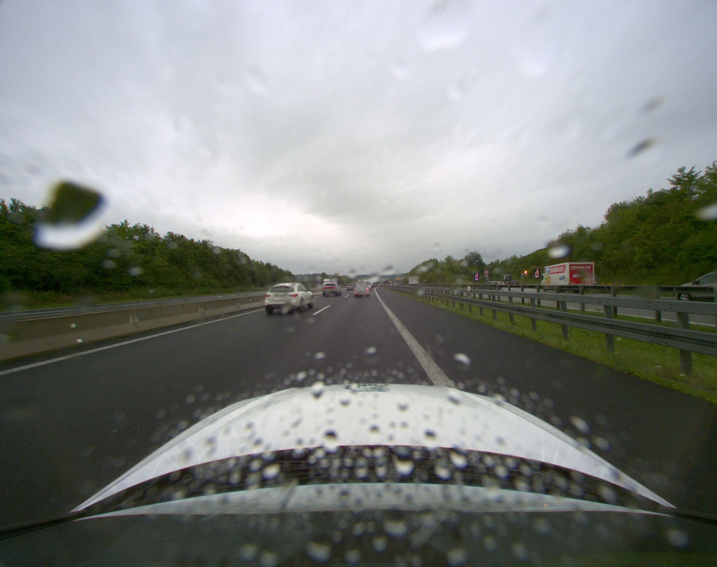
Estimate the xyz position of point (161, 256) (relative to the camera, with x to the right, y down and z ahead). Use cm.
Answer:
(-3542, -445, 4712)

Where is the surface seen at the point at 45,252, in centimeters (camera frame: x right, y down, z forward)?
(-3321, -299, 2798)

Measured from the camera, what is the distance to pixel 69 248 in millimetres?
31931

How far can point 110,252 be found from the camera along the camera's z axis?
114 feet

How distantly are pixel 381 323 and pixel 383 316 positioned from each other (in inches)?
92.0

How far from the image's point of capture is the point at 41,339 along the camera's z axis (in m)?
6.34

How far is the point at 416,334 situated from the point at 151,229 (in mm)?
55714

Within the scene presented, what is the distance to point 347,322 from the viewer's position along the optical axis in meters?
10.7

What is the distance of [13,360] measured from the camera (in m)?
5.69

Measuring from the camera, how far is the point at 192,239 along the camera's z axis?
6206 centimetres

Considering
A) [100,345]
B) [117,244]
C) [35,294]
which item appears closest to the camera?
[100,345]

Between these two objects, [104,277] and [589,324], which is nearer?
[589,324]

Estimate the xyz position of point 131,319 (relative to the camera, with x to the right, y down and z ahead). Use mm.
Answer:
(-7618, 1231, 8822)

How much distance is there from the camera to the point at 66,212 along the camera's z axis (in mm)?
33668

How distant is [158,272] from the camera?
4482cm

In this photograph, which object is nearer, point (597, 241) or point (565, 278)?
point (565, 278)

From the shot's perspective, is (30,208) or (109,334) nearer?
(109,334)

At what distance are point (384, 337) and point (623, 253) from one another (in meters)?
43.9

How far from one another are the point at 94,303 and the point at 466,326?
3736 centimetres

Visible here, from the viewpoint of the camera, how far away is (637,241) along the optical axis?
3208 cm

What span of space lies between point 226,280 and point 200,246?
9.99m

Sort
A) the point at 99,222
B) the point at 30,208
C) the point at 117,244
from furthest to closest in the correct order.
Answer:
the point at 99,222, the point at 117,244, the point at 30,208

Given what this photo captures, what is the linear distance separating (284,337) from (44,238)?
36.0 metres
